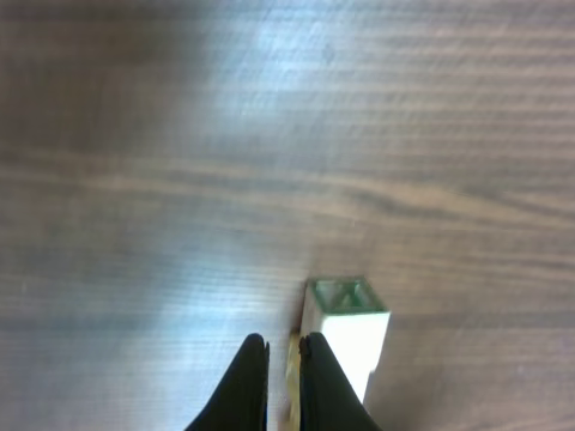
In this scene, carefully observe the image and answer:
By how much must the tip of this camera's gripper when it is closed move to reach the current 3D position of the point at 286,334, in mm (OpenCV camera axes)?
(2, 26, 101)

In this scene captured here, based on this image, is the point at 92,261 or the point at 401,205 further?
the point at 401,205

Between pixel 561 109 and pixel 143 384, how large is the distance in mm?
238

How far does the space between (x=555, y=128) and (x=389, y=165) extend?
0.278 feet

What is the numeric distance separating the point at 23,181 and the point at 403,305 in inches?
7.15

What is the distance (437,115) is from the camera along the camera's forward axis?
6.64 inches

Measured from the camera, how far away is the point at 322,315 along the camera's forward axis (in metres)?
0.163

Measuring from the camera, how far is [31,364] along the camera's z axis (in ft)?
0.558

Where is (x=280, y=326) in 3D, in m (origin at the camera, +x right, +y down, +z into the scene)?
(-0.003, 0.055, 0.193)

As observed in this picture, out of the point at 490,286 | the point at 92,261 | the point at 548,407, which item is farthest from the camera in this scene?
the point at 548,407

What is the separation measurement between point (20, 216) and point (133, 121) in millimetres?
57

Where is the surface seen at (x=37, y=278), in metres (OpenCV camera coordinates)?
(-0.102, 0.026, 0.156)

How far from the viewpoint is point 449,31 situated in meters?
0.156

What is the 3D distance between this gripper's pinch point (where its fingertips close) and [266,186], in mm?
82

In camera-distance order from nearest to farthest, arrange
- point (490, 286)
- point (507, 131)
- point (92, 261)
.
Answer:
1. point (92, 261)
2. point (507, 131)
3. point (490, 286)

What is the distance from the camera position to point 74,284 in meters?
0.160

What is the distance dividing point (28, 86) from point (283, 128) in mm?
91

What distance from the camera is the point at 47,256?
0.503ft

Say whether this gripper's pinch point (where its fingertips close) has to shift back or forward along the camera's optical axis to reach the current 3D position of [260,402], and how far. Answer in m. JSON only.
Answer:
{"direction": "back", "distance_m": 0.029}

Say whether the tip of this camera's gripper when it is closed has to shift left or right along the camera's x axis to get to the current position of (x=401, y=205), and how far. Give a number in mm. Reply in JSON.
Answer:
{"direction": "right", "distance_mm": 56}

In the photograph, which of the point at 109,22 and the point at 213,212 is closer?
the point at 109,22

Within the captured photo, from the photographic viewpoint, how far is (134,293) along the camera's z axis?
16.8cm

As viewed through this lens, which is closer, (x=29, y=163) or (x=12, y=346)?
(x=29, y=163)

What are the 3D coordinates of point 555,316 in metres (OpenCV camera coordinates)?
(0.163, 0.062, 0.239)

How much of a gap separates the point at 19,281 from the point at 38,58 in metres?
0.088

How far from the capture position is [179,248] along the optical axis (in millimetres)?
165

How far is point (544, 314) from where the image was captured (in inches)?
9.26
